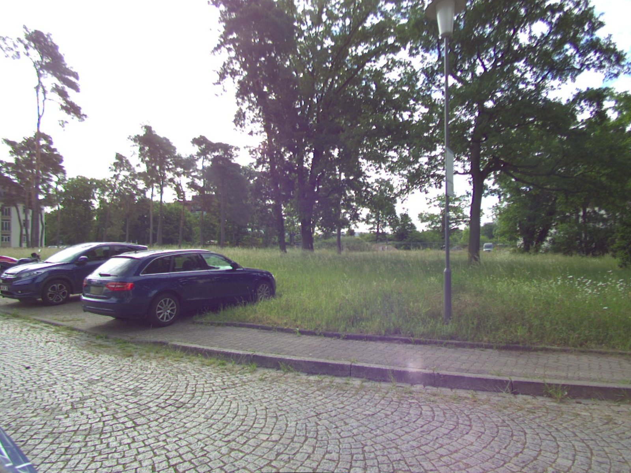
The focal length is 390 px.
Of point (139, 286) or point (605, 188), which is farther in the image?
point (605, 188)

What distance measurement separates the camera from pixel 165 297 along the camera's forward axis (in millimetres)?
7442

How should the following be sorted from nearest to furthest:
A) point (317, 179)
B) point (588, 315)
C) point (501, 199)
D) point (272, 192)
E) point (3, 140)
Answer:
point (588, 315) → point (272, 192) → point (317, 179) → point (501, 199) → point (3, 140)

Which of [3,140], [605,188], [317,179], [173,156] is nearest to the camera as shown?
[605,188]

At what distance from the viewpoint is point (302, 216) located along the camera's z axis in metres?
32.7

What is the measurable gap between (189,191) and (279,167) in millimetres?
43383

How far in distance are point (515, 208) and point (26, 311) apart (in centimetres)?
4611

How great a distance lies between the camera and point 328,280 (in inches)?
440

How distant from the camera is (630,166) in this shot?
17.2 meters

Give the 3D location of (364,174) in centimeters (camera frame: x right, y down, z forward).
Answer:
(399, -491, 3242)

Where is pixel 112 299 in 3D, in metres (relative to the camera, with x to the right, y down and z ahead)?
(-3.64, 1.10, 6.94)

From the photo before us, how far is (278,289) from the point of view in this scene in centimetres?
1079

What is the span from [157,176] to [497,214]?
48.1 metres

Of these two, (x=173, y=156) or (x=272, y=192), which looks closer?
(x=272, y=192)

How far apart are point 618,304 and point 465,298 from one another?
2.39 meters

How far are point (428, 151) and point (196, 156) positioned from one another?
54.8 meters

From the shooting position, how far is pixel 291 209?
122ft

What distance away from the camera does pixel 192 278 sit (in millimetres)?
8030

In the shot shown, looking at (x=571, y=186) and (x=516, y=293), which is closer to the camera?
(x=516, y=293)

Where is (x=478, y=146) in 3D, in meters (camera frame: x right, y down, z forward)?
(8.73, -4.71, 21.47)

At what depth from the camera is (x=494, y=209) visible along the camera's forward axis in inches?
1781

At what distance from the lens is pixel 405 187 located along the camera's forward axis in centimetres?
2305

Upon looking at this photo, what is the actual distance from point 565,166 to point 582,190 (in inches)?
114
